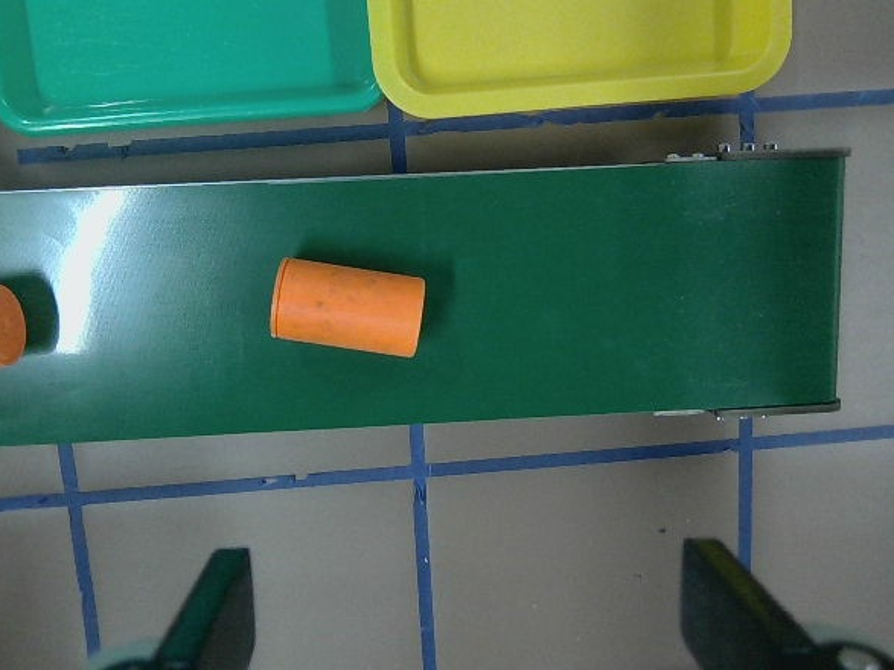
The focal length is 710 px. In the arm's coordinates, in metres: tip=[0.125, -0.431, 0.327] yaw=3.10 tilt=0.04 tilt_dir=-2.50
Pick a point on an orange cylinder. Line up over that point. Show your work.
Orange cylinder: at (334, 305)
Spot straight below the gripper: (416, 365)
Error right in the picture: about -0.045 m
Error up in the picture: about 0.040 m
Picture right, in the arm's axes = (cos(yaw), sin(yaw)) = (cos(3.10), sin(3.10)) = (-0.999, 0.042)
Picture up, in the arm's axes = (-sin(yaw), cos(yaw)) = (-0.042, -0.999)
Move = error right * picture right + error up * picture up = -0.045 * (-0.999, 0.042) + 0.040 * (-0.042, -0.999) = (0.043, -0.042) m
Target = tip + move = (0.125, -0.431) + (0.043, -0.042) = (0.168, -0.473) m
Distance to move = sqrt(0.043^2 + (-0.042)^2) = 0.060 m
Lined up to begin with (within 0.02 m)? 0.060 >= 0.02, so no
